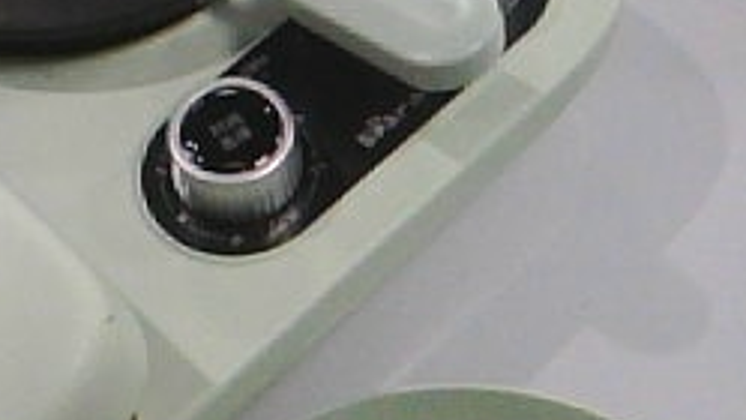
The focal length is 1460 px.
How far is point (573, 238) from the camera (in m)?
0.44
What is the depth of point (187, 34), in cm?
40.3
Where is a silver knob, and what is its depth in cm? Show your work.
Pixel: (232, 133)
Endpoints: (224, 80), (244, 223)
Span in the image = √((244 - 224)² + (223 - 80)²) = 144 px
Physical span ≈ 3.6 cm
Depth = focal length · physical span / span in the image = 1460 · 3.6 / 144 = 36.5 cm
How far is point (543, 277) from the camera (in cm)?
43.4
